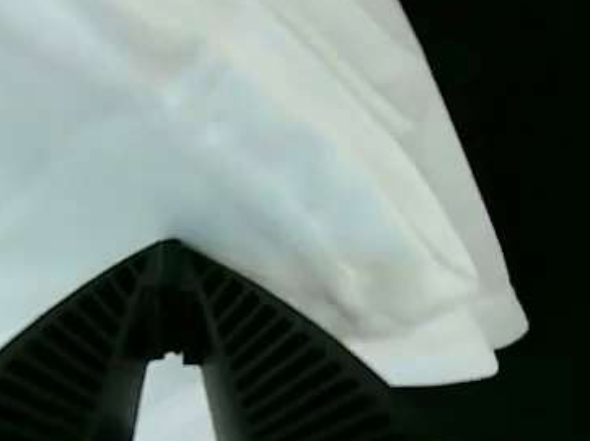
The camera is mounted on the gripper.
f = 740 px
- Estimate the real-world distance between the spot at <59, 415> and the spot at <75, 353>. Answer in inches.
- About 0.5in
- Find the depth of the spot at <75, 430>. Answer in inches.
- About 4.0in
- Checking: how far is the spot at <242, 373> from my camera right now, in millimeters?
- About 114mm
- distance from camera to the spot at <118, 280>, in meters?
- About 0.134m
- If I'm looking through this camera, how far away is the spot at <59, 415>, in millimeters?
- About 104mm
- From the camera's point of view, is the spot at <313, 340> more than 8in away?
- No
